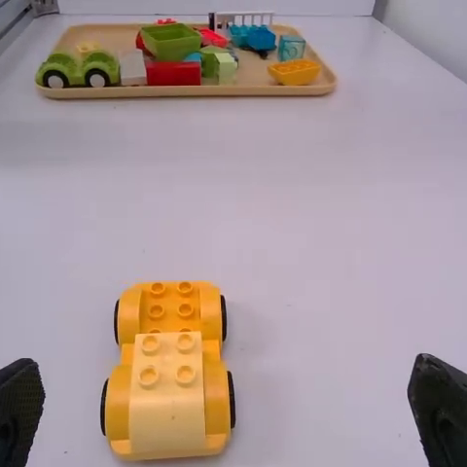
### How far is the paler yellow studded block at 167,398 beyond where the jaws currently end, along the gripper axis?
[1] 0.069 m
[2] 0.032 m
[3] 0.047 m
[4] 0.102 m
[3]

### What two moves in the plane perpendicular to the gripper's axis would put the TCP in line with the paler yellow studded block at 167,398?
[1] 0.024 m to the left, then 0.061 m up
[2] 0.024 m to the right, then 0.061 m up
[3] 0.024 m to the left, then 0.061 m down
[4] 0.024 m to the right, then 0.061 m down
[3]

